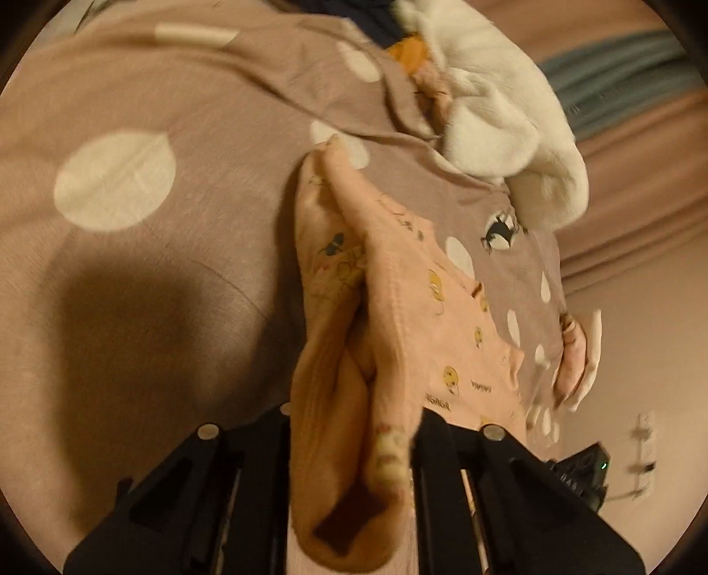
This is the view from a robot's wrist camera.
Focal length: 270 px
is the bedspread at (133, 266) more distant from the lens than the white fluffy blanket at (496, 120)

No

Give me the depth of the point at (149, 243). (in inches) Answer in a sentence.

The depth of the point at (149, 243) is 3.6 in.

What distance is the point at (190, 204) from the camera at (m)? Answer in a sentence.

In camera coordinates, the point at (190, 204) has a depth of 0.109 m.

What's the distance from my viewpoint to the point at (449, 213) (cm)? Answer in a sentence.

The camera is separated from the point at (449, 213) by 33.3 cm.

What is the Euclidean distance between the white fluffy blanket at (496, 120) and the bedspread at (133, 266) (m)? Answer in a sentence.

The 3D distance between the white fluffy blanket at (496, 120) and the bedspread at (133, 266) comes to 0.435 m.

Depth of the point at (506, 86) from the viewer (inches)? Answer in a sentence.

From the viewpoint of this photo, the point at (506, 86) is 10.8 in away.

